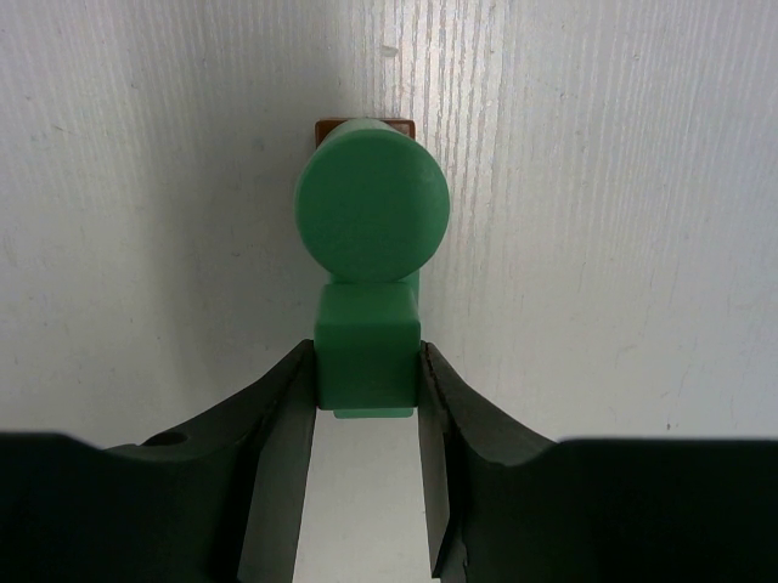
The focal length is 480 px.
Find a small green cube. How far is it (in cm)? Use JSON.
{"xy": [368, 328], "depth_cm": 12.9}
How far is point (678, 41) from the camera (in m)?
0.16
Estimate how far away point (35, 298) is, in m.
0.18
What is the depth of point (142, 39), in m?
0.15
